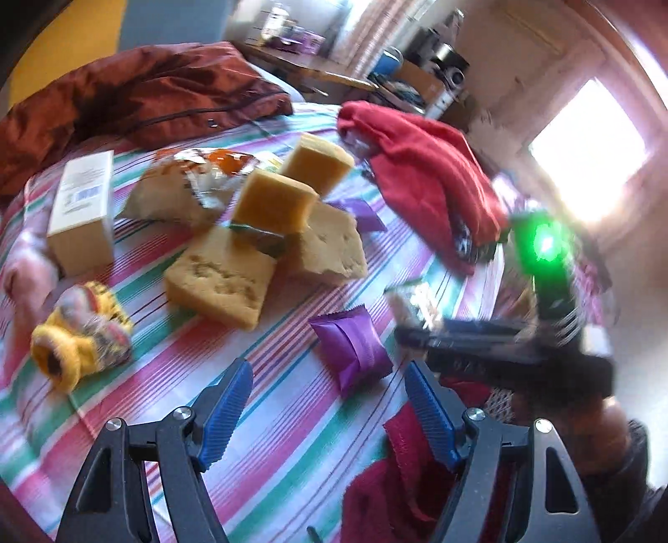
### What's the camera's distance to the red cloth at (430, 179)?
Around 33.8 centimeters.

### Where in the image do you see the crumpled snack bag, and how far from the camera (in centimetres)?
(192, 183), 15.2 centimeters

